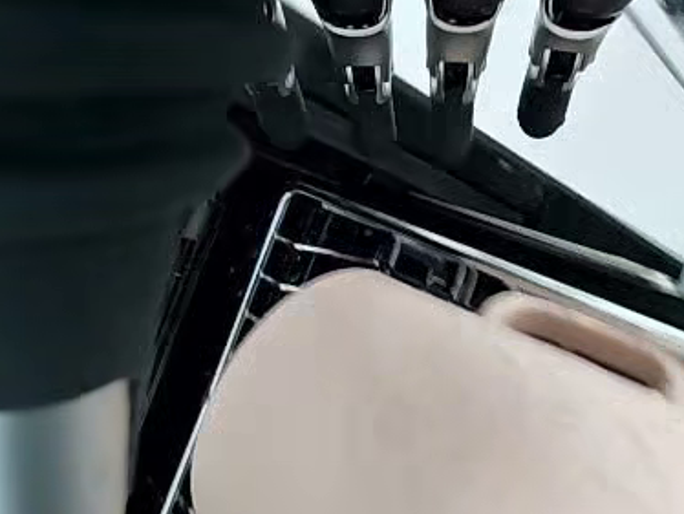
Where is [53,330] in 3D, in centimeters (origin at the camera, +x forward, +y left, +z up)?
(5.3, 2.5, -0.6)

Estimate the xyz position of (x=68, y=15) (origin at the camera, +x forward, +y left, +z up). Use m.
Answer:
(0.040, 0.018, 0.016)

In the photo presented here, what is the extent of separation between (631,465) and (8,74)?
3.05 inches

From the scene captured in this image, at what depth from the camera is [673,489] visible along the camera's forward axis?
0.069 meters

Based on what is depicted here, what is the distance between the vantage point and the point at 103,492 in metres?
0.068

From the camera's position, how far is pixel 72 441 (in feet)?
0.196

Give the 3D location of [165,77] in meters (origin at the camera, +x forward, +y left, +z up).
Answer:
(0.048, 0.014, 0.015)

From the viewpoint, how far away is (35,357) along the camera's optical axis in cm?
5.2

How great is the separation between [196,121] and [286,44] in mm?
13

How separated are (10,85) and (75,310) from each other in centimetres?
2.1

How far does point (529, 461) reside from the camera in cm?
7.2

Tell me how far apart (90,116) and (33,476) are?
1.40 inches

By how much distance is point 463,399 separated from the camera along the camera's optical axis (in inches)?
3.03

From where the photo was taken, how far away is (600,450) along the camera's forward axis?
0.073 m

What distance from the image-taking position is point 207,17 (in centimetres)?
4.7

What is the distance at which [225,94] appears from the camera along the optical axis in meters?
0.054
